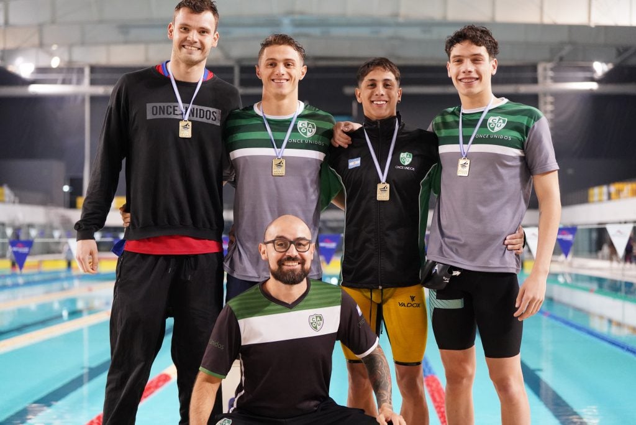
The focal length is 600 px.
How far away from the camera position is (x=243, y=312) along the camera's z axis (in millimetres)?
2291

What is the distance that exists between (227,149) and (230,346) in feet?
3.00

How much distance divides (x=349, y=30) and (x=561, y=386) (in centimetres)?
1357

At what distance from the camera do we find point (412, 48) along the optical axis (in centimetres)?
2059

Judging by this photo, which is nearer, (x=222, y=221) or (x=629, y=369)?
(x=222, y=221)

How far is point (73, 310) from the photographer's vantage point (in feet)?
29.8

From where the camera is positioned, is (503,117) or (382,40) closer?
(503,117)

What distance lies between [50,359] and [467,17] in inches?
457

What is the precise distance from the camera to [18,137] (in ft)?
70.1

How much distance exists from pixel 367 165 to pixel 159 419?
2294mm

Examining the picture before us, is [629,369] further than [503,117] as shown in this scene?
Yes

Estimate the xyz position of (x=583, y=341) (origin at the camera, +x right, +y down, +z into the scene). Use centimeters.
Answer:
(296, 144, 672)

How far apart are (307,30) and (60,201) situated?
12811 mm

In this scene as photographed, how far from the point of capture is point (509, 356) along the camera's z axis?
255 cm

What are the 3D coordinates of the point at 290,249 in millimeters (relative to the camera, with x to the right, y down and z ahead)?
(-104, 140, 2268)

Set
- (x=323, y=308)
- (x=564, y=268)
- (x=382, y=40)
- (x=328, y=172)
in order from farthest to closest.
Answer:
(x=382, y=40)
(x=564, y=268)
(x=328, y=172)
(x=323, y=308)

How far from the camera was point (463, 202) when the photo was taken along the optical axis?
2.59m

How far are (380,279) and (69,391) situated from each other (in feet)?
10.3

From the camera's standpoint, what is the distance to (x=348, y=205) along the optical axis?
2.84 m

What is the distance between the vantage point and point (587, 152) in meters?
20.1

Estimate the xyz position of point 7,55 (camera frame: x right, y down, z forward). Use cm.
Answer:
(-996, -504, 1936)

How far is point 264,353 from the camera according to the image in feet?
7.47

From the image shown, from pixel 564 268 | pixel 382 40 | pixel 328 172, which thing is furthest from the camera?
pixel 382 40
